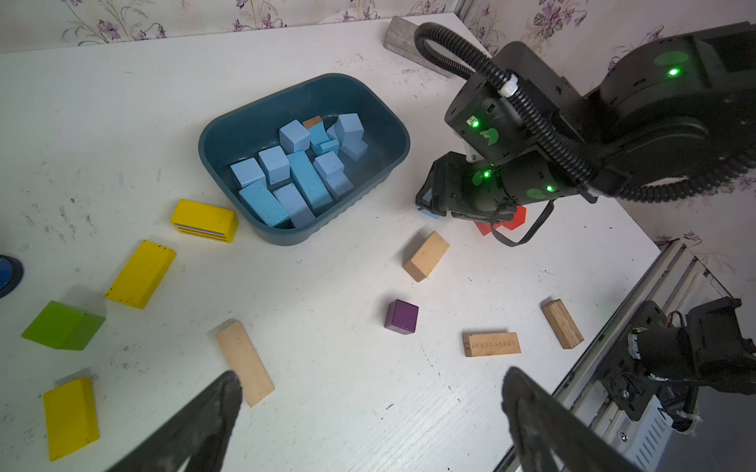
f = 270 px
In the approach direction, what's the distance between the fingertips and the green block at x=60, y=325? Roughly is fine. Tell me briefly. 10 cm in the pointing direction.
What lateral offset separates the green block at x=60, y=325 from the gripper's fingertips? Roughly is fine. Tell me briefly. Roughly 26 cm left for the green block at x=60, y=325.
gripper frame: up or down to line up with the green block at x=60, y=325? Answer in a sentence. For pointing at the green block at x=60, y=325, the required vertical shift in the gripper's own frame is down.
